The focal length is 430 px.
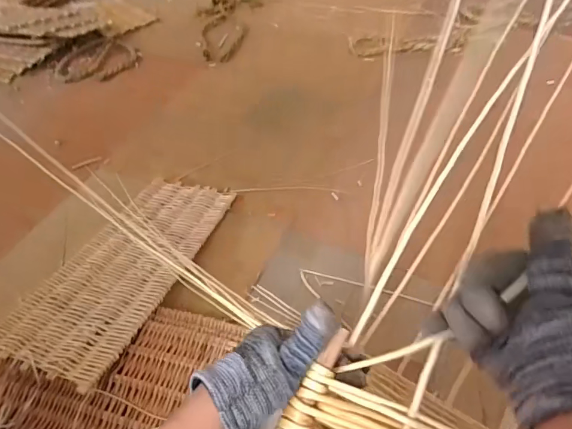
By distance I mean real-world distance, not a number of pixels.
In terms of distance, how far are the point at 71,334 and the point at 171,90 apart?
35.11 inches

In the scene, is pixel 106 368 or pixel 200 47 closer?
pixel 106 368

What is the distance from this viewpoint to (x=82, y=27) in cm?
145.0

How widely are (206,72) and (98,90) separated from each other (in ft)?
1.187

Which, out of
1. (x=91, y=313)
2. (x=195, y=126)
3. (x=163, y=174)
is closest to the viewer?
(x=91, y=313)

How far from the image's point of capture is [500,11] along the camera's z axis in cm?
148.1

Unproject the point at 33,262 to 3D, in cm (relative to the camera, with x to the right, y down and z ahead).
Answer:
(-58.3, 11.0, 96.6)

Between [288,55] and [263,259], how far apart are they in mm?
820

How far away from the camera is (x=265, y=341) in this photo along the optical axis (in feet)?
1.019

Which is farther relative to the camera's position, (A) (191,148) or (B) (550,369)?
(A) (191,148)

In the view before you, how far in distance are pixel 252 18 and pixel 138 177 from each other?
0.834 metres

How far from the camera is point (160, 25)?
1.629 m

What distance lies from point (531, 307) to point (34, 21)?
171.9cm

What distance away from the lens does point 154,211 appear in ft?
3.309

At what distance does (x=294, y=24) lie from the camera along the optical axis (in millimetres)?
1544

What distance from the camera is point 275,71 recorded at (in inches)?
55.55

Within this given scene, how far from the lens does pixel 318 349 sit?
295mm

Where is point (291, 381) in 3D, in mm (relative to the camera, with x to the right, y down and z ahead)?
(3, 113, 293)

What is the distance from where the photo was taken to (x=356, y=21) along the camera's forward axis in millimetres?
1495

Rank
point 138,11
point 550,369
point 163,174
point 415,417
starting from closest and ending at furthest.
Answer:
point 550,369 → point 415,417 → point 163,174 → point 138,11

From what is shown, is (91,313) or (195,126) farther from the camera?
(195,126)

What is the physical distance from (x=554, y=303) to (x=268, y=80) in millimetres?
1261

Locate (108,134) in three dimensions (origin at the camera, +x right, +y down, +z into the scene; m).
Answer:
(-0.530, -0.239, 1.252)
